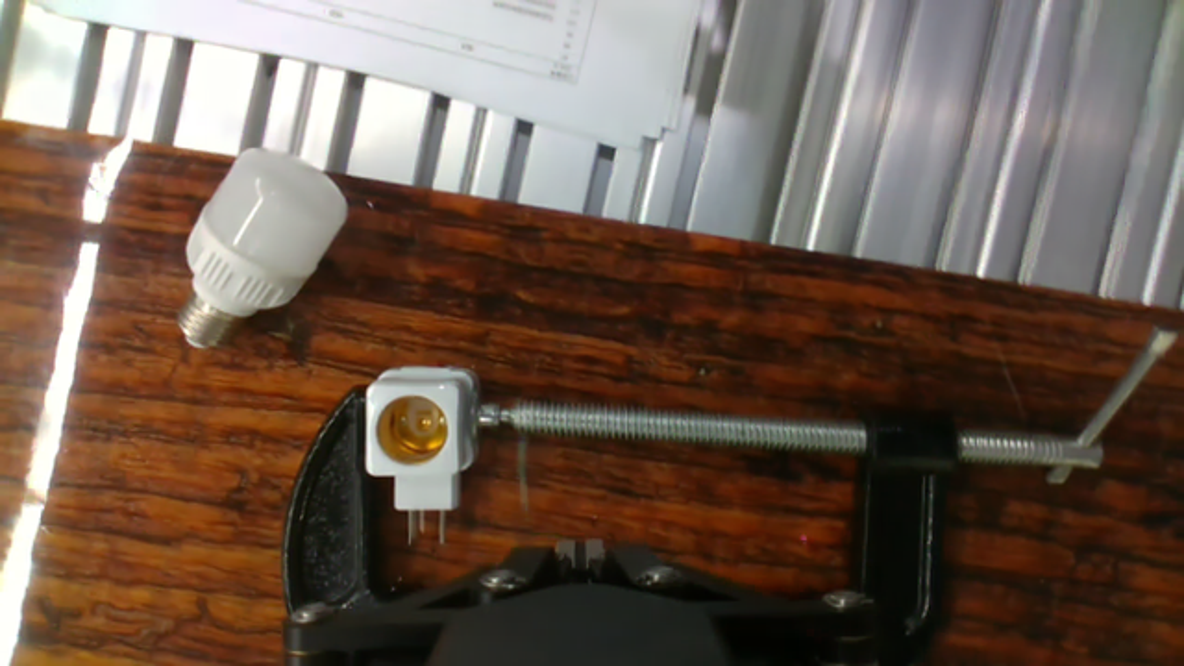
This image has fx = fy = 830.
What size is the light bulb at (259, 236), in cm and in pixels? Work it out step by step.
Real span ≈ 9.6 cm
Endpoints: (189, 343), (308, 164)
Apparent span = √((308 − 189)² + (343 − 164)²) = 215 px
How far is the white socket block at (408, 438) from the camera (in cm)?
35.8
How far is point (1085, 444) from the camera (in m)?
0.373
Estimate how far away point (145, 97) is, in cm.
38.1
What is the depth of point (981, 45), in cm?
38.4
